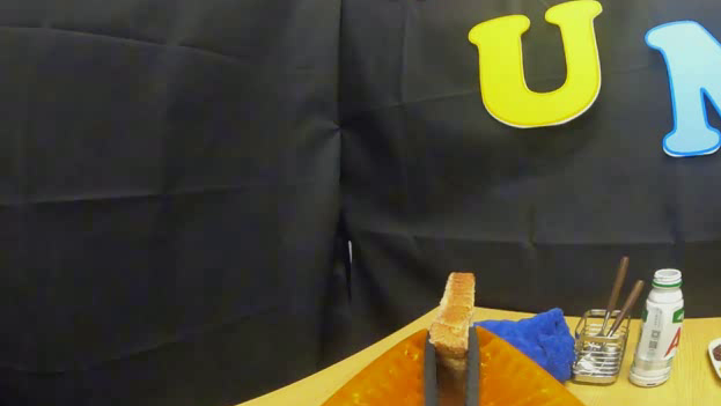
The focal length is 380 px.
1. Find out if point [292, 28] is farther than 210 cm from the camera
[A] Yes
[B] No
[B]
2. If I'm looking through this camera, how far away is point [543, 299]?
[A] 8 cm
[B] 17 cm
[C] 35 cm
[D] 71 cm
[D]
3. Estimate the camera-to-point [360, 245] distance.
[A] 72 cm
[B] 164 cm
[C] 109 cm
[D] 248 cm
[C]
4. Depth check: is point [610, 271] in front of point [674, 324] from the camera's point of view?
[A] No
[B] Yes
[A]
